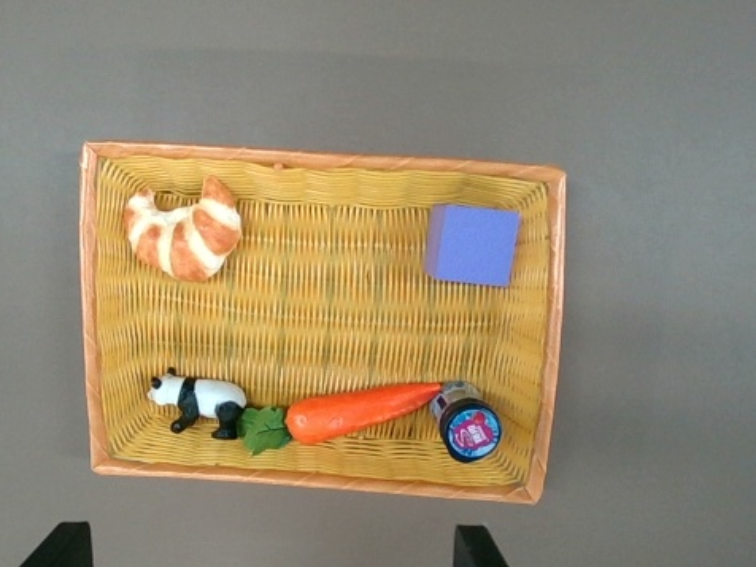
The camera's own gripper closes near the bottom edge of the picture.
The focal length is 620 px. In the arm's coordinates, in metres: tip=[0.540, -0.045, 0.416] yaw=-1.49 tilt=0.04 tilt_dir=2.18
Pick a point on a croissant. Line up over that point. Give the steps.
Croissant: at (188, 242)
Going straight down, the gripper lands at: (316, 347)
Error right in the image ≈ -0.105 m
Error up in the image ≈ 0.099 m
Image right, in the arm's axes = (cos(yaw), sin(yaw)) = (cos(-1.49), sin(-1.49)) = (0.081, -0.997)
Image up, in the arm's axes = (-sin(yaw), cos(yaw)) = (0.997, 0.081)
Move = error right × image right + error up × image up = -0.105 × (0.081, -0.997) + 0.099 × (0.997, 0.081) = (0.090, 0.113) m
Goal = tip + move = (0.540, -0.045) + (0.090, 0.113) = (0.630, 0.068) m
Length of the move = √(0.090² + 0.113²) = 0.144 m
Lined up already (within 0.02 m)? 0.144 ≥ 0.02, so no
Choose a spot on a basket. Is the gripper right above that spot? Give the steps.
Basket: at (326, 305)
Going straight down, the gripper lands at: (316, 347)
Error right in the image ≈ 0.009 m
Error up in the image ≈ 0.039 m
Image right, in the arm's axes = (cos(yaw), sin(yaw)) = (cos(-1.49), sin(-1.49)) = (0.081, -0.997)
Image up, in the arm's axes = (-sin(yaw), cos(yaw)) = (0.997, 0.081)
Move = error right × image right + error up × image up = 0.009 × (0.081, -0.997) + 0.039 × (0.997, 0.081) = (0.040, -0.006) m
Goal = tip + move = (0.540, -0.045) + (0.040, -0.006) = (0.580, -0.051) m
Length of the move = √(0.040² + (-0.006)²) = 0.040 m
Lined up (within 0.02 m)? 0.040 ≥ 0.02, so no
